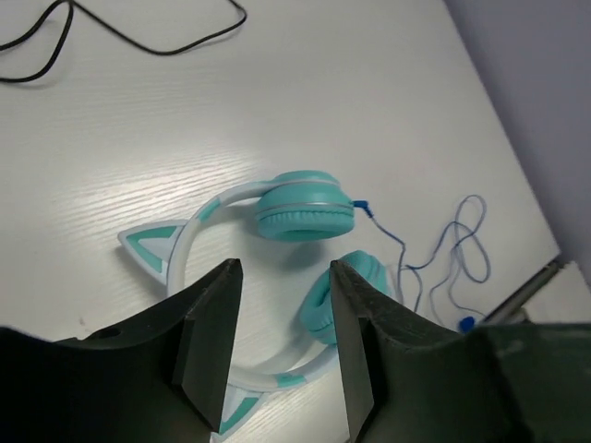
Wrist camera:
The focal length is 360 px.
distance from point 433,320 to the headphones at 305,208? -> 23.7 cm.
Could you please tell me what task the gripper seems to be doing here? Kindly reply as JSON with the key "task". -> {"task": "reaching toward the cat-ear headphones, seemingly to pick them up"}
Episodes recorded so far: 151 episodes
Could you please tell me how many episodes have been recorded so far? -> 151 episodes
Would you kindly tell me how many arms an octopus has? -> Eight arms
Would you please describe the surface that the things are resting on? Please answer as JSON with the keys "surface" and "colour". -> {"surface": "smooth flat tabletop", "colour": "whitish grey"}
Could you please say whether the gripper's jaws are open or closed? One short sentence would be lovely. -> The gripper's jaws are open.
